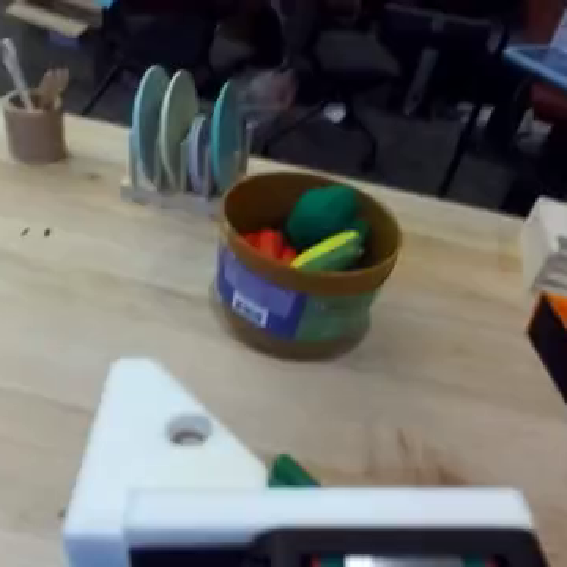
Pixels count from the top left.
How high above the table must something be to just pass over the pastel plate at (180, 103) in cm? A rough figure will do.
12
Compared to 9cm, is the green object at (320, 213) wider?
Nope
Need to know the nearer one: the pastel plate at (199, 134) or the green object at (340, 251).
green object
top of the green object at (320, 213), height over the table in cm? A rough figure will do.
11
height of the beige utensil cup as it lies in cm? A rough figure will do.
5
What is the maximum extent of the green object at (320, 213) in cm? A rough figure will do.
6
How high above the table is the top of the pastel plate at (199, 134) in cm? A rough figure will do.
8
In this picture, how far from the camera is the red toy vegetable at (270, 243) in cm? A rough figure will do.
46
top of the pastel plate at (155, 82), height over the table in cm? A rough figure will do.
12
